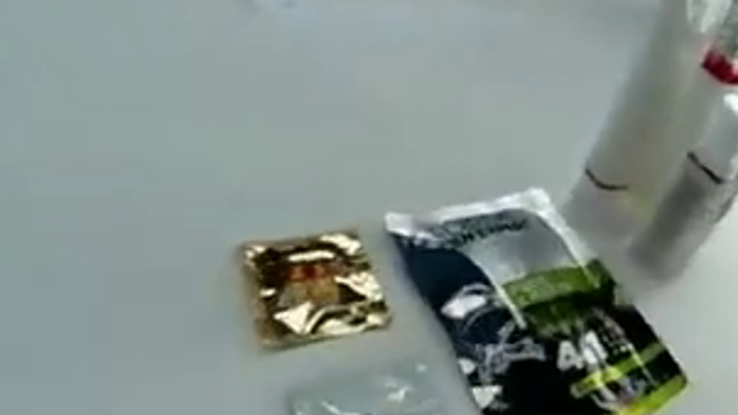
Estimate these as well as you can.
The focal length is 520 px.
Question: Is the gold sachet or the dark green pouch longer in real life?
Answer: the dark green pouch

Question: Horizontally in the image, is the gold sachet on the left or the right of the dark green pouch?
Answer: left

